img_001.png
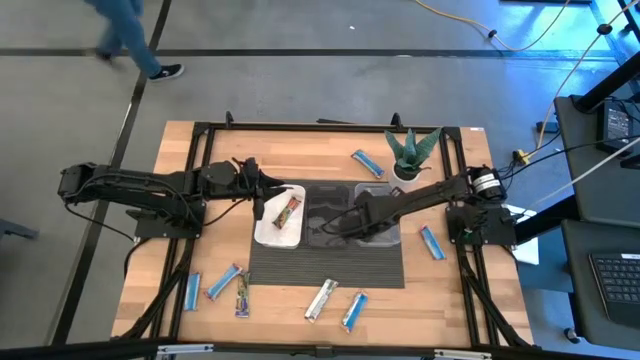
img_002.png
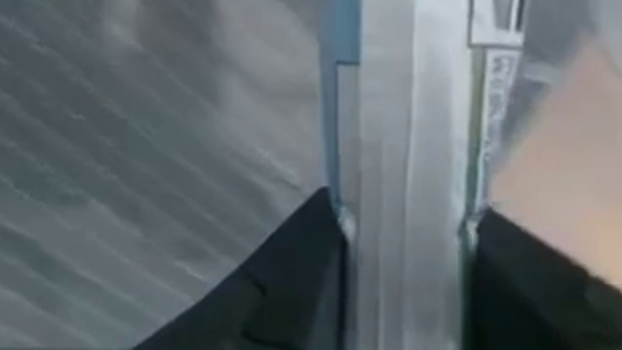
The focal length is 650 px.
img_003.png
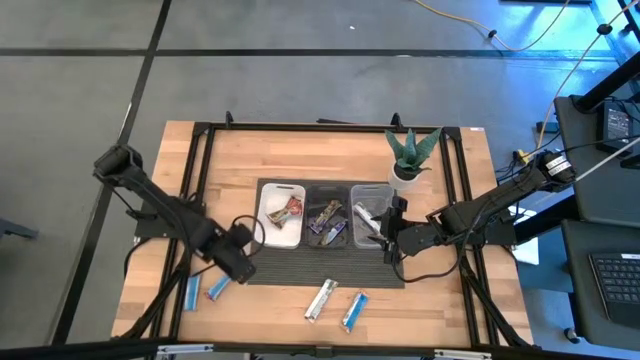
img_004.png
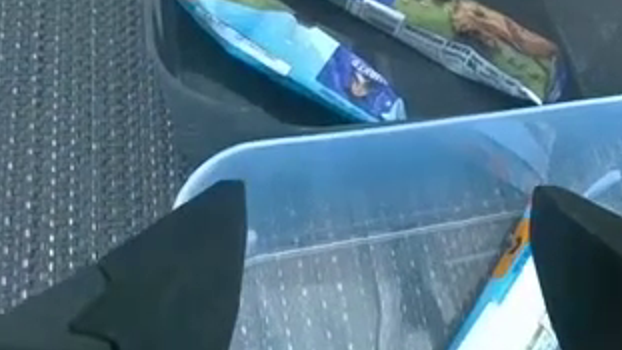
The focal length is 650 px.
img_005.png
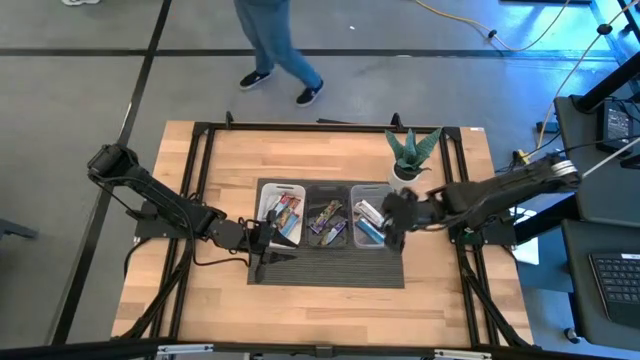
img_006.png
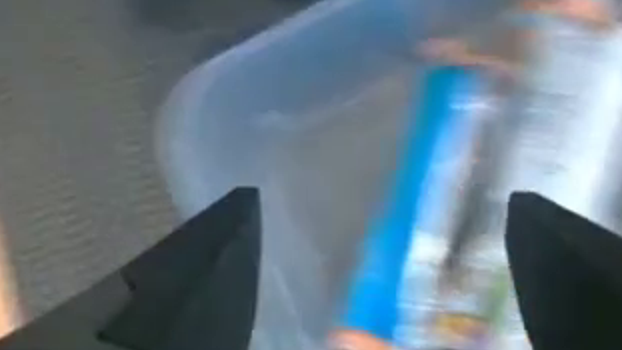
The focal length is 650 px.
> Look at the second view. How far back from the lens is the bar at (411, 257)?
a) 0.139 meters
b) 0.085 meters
b
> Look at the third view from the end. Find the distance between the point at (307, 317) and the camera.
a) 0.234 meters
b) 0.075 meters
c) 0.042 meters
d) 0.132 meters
a
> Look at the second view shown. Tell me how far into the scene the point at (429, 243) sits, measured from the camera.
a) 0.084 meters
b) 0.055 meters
a
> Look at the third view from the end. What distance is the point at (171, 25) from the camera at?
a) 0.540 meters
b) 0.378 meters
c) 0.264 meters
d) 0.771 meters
c
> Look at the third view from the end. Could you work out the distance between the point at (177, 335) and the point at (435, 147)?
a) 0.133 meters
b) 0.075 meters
a
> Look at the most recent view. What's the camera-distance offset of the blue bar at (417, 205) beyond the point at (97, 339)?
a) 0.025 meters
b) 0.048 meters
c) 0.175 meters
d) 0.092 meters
c
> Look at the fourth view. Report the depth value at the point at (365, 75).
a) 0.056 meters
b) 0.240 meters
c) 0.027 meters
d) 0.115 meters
b
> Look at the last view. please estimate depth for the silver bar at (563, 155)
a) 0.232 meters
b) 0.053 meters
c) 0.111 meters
a
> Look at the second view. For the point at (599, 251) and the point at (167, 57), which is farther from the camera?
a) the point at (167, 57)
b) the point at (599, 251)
b
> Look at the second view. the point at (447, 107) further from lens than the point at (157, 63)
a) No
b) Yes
a
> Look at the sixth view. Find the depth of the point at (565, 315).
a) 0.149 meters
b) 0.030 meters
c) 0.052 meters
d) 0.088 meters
d
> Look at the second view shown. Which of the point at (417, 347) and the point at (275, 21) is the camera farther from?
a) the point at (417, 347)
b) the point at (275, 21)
b
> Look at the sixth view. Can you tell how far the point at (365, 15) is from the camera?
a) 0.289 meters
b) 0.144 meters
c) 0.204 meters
c
